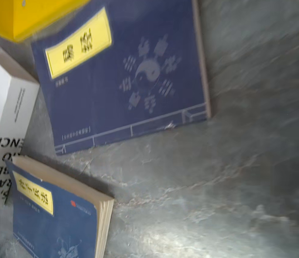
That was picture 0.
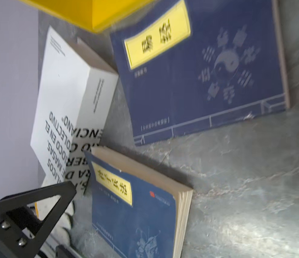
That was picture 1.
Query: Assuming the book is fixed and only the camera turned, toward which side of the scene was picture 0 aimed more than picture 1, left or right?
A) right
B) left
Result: A
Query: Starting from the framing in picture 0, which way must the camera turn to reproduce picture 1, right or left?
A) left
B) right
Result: A
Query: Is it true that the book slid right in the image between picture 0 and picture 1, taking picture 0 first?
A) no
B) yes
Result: B
